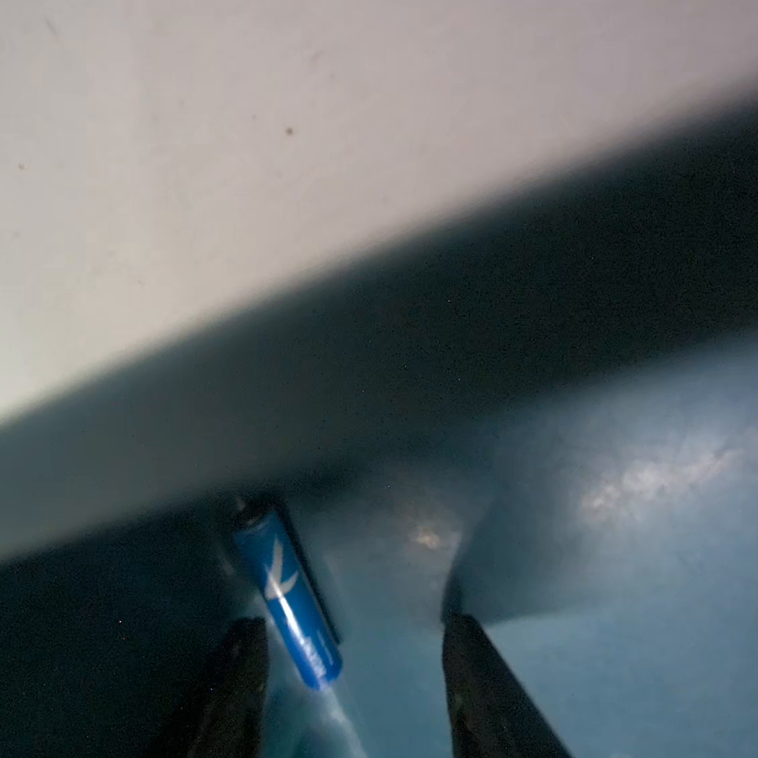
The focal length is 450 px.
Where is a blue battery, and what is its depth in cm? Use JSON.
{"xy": [260, 531], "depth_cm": 9.7}
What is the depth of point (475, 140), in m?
0.067
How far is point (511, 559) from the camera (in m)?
0.091
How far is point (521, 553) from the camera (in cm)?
9.0
